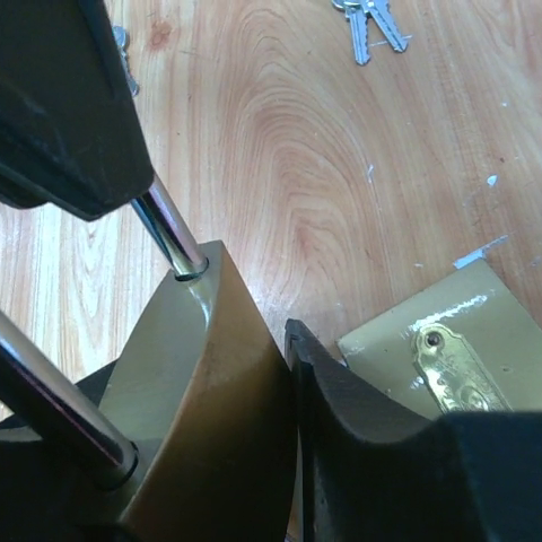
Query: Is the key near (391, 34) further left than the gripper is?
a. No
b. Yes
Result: a
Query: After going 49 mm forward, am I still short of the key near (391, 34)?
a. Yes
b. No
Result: a
